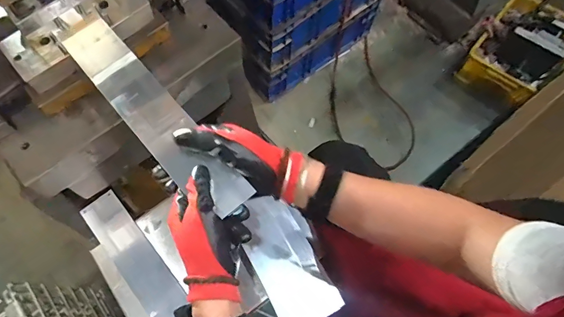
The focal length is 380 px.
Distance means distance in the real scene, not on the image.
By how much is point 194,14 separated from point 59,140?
0.262 metres

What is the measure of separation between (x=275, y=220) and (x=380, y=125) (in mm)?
773

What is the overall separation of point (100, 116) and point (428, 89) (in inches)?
42.85

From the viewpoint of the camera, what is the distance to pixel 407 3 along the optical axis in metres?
1.453

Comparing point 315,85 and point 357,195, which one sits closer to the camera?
point 357,195

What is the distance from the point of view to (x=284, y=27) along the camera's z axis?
1.024 m

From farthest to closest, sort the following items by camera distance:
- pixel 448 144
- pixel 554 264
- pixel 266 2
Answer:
pixel 448 144, pixel 266 2, pixel 554 264

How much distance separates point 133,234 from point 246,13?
0.682 metres

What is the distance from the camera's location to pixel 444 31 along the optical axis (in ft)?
4.698

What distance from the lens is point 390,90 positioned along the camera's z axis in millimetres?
1317

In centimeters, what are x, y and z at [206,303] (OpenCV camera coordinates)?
(-7.3, 13.9, 35.6)

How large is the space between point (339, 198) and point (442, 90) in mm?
1029

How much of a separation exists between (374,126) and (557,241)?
38.43 inches

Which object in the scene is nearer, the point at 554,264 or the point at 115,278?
the point at 554,264

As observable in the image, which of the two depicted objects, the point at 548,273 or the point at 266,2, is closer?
the point at 548,273

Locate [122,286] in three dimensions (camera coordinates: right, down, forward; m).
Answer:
(-0.245, 0.197, 0.563)

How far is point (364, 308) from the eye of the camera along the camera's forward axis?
1.752 feet

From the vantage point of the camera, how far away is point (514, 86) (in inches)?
48.59

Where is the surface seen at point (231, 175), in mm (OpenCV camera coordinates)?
(-57, 19, 426)

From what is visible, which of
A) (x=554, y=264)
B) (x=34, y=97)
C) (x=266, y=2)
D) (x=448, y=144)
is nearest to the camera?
(x=554, y=264)

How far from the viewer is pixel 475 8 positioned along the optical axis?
50.97 inches

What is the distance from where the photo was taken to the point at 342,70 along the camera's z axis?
1368mm

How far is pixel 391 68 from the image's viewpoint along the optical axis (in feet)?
4.471
